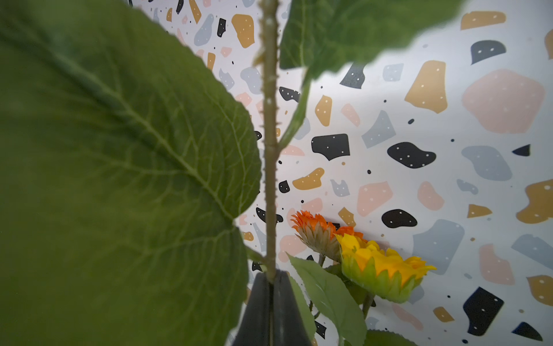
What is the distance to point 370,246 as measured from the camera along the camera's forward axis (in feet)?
0.57

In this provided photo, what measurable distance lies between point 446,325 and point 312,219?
0.22m

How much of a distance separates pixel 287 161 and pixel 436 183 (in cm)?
20.4

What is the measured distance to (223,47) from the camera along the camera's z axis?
0.37 metres

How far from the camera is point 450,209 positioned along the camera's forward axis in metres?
0.23

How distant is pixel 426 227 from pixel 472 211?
4.8 centimetres

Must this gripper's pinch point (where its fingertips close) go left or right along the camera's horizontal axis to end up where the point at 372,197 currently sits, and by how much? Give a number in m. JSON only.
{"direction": "right", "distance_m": 0.142}

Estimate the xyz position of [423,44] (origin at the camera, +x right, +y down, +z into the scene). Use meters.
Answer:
(0.175, -0.137, 0.224)

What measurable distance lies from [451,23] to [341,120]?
14.1 centimetres

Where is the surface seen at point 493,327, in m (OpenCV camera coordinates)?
(0.260, 0.171, 0.227)

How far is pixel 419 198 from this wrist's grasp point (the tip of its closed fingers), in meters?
0.24

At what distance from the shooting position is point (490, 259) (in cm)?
22.0

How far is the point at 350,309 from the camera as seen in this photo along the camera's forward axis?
0.584 feet

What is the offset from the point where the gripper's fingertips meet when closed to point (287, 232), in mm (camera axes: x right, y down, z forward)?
(28, 55, 265)

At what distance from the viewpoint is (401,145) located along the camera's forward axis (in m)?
0.25

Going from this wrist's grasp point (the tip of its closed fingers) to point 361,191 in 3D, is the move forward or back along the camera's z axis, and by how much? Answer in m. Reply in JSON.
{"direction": "forward", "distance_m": 0.187}

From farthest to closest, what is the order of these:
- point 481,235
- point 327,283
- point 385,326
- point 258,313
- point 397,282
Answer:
point 385,326
point 481,235
point 327,283
point 397,282
point 258,313

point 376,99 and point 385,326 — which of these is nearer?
point 376,99

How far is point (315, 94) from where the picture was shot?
296mm

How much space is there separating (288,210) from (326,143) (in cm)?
13.0

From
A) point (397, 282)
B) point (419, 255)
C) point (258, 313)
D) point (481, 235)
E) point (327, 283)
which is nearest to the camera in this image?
point (258, 313)

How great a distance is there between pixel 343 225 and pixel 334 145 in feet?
0.38

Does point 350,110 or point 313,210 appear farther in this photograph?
point 313,210

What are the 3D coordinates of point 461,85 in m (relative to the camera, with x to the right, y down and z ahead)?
(0.207, -0.088, 0.212)

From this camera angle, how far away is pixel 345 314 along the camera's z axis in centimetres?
18.1

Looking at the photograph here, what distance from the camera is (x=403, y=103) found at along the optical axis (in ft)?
0.79

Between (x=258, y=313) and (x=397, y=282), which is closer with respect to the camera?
(x=258, y=313)
